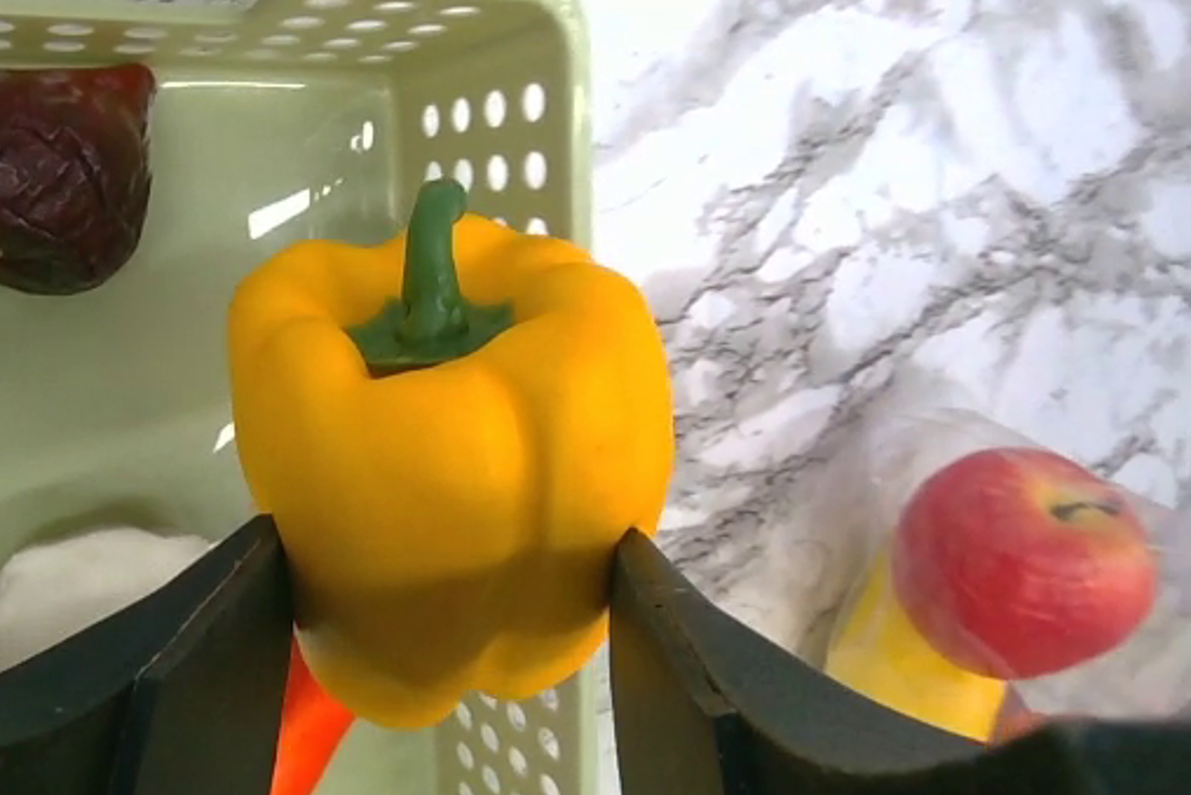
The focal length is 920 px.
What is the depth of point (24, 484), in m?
0.232
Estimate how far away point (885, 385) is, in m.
0.394
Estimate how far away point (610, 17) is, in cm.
29.3
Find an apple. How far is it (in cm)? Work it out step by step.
Position in the image: (1023, 561)
Edges: (911, 616), (1129, 507)
Span in pixels = √((1129 − 911)² + (616 − 507)²) = 244 px
Real span ≈ 7.5 cm
Distance from the camera = focal length × real span ÷ span in pixels = 920 × 7.5 ÷ 244 = 28.3 cm
